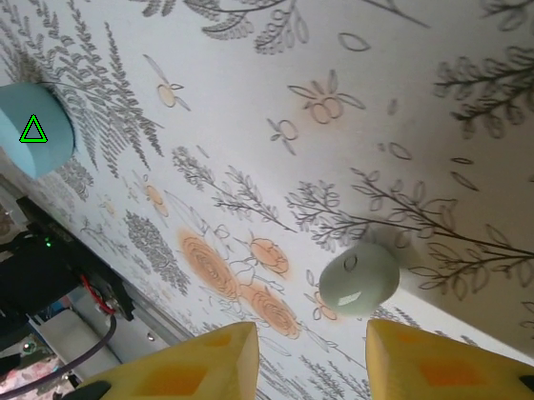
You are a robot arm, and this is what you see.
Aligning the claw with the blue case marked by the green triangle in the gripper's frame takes thirteen centimetres left and three centimetres up.
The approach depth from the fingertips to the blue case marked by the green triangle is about eleven centimetres.
